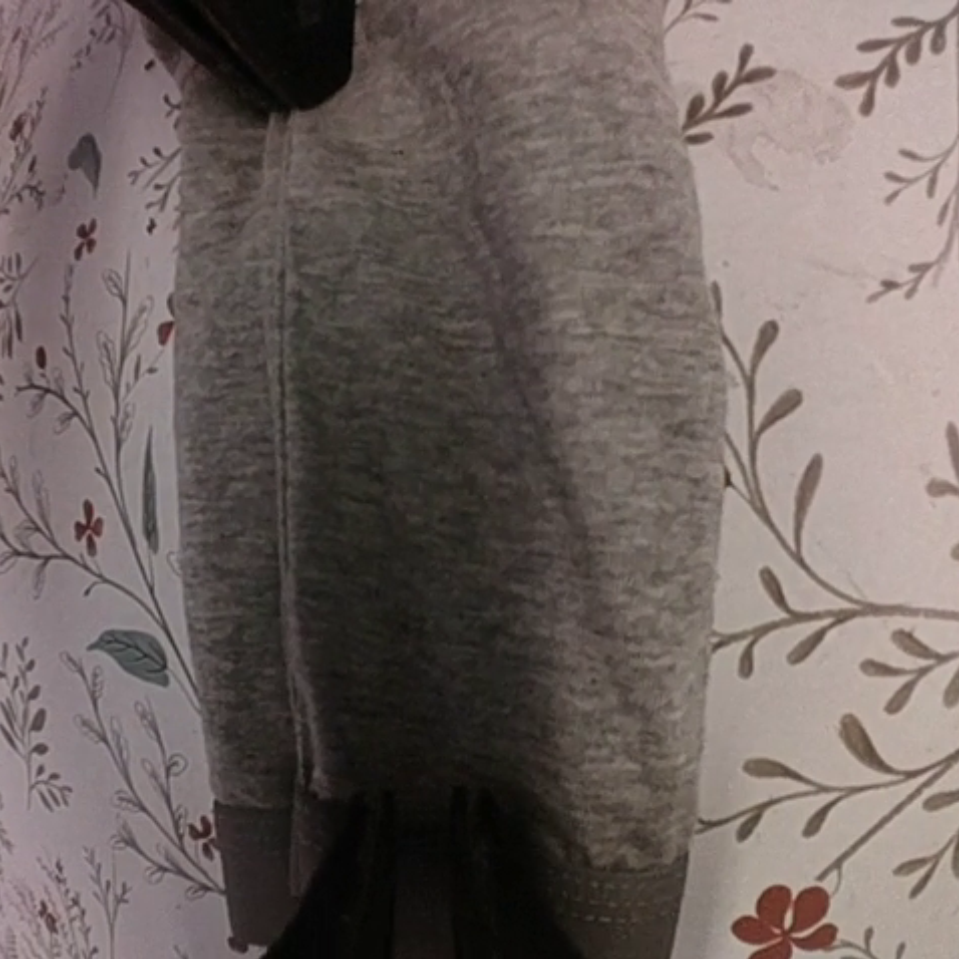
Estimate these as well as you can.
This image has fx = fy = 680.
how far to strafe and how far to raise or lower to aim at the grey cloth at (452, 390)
Move the gripper 0.2 inches right and 2.1 inches up.
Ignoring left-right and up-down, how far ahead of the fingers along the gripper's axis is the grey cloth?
About 1.6 inches, forward only.
